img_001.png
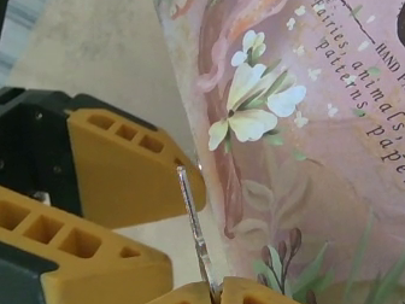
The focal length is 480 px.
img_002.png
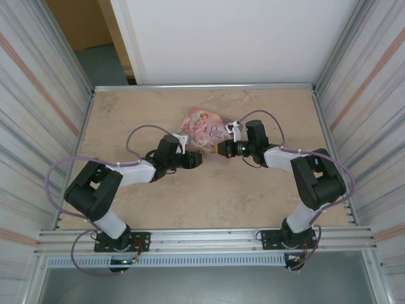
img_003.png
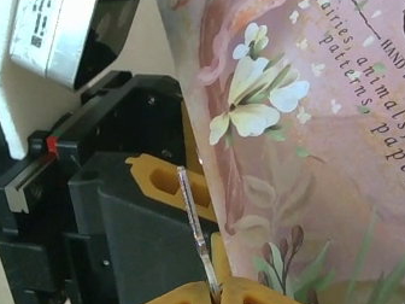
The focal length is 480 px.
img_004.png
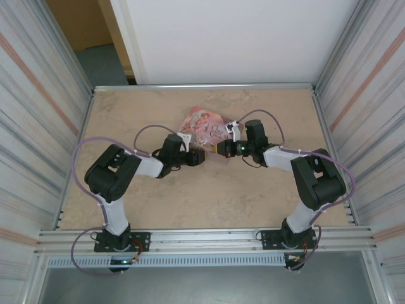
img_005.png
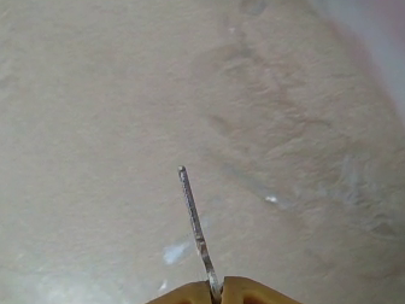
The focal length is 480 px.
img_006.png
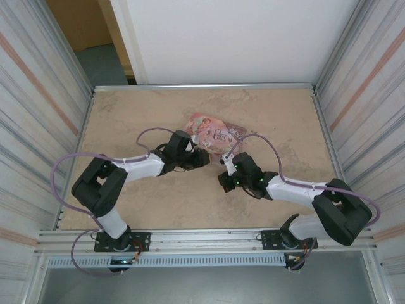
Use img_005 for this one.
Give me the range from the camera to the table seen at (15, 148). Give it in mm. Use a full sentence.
Measured from the camera, the table seen at (15, 148) is 180 millimetres away.
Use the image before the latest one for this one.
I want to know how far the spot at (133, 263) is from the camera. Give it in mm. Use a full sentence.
From where the picture was taken, the spot at (133, 263) is about 153 millimetres away.
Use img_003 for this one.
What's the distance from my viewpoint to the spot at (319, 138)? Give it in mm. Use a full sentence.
From where the picture was taken, the spot at (319, 138) is about 106 millimetres away.
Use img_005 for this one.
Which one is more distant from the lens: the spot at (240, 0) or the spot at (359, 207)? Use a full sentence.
Of the two, the spot at (240, 0) and the spot at (359, 207), the farther is the spot at (240, 0).
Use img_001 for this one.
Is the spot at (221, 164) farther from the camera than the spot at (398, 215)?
yes
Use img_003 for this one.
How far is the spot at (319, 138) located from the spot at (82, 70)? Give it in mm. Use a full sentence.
Measured point to point, the spot at (319, 138) and the spot at (82, 70) are 83 millimetres apart.
